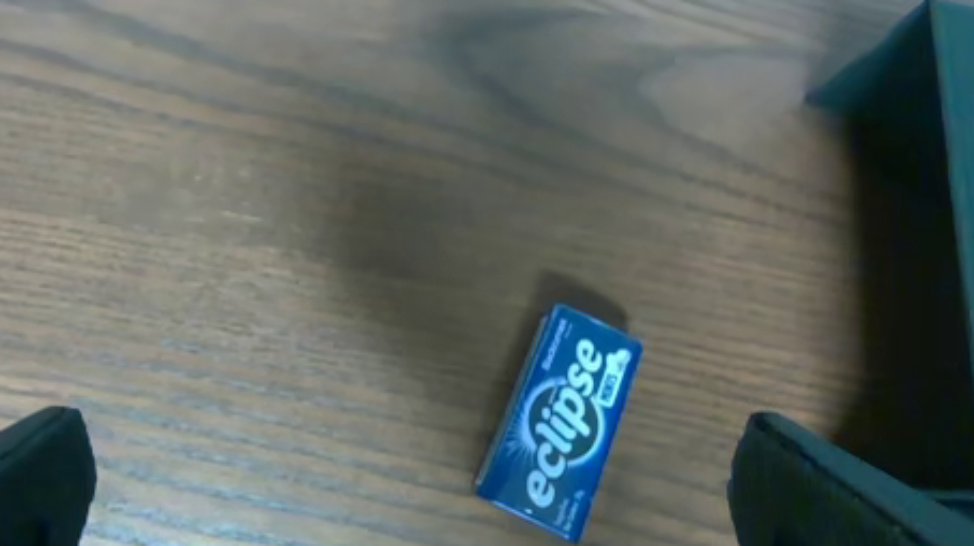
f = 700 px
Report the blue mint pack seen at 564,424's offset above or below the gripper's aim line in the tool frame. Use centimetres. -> down by 11.3
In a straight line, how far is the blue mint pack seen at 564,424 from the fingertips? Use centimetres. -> 17.6
